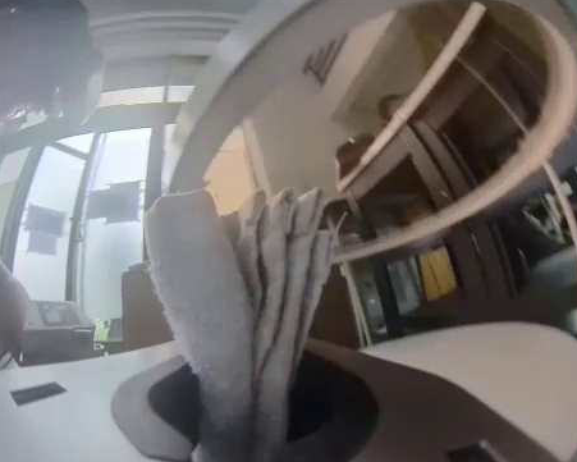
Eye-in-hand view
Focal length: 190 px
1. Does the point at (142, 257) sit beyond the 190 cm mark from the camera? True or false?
False
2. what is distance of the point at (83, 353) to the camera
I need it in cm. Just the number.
12.1
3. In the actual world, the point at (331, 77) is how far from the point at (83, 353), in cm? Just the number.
315.7
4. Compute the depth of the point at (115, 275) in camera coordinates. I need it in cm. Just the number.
109.6
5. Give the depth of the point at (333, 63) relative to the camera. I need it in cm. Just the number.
239.7
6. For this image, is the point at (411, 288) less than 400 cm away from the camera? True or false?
True
